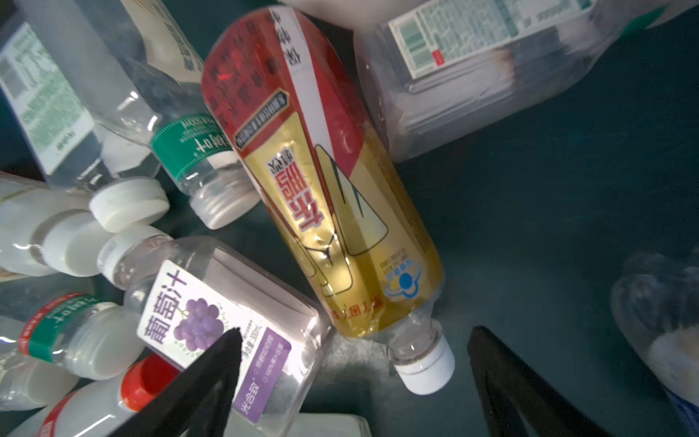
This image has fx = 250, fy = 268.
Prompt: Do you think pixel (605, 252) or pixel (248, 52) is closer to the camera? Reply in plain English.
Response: Should be pixel (248, 52).

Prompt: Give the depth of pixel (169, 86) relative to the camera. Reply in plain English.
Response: Looks like 14.1 centimeters.

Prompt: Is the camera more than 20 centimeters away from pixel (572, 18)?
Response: No

